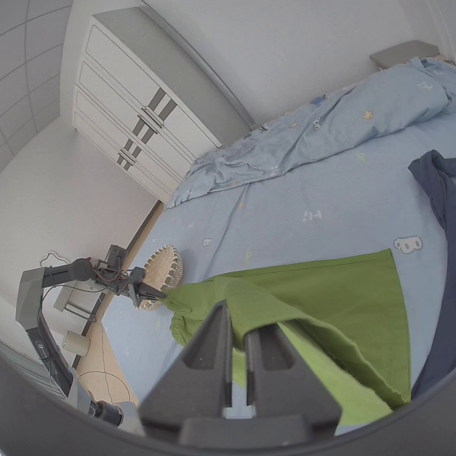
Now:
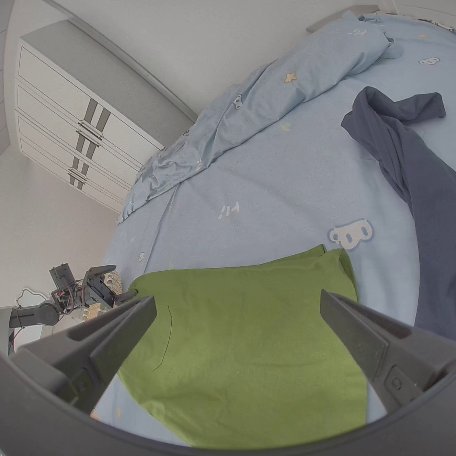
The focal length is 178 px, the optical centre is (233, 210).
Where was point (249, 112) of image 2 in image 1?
[329, 135]
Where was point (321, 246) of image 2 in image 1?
[389, 249]
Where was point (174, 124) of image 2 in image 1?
[231, 123]
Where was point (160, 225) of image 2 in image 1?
[230, 217]
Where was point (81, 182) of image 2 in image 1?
[129, 163]
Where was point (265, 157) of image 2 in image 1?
[343, 178]
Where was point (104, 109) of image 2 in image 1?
[171, 100]
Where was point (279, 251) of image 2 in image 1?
[358, 250]
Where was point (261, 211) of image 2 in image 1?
[342, 220]
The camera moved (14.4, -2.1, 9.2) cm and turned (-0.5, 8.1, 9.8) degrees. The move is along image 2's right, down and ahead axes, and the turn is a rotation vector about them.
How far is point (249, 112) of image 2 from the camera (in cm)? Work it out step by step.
Same point in image 1: (329, 135)
Lens distortion: too large to triangulate
Depth ≈ 44.5 cm
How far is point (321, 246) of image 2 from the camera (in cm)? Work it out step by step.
Same point in image 1: (389, 249)
Lens distortion: too large to triangulate
Depth ≈ 19.7 cm
